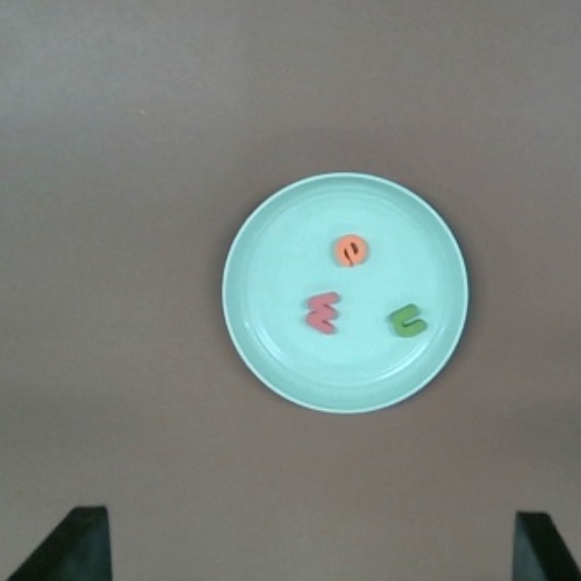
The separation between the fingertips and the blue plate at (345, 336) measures 41.8 centimeters.
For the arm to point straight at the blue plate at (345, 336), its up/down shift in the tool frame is 3.9 centimeters down.
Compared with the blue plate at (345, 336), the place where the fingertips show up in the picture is lower.
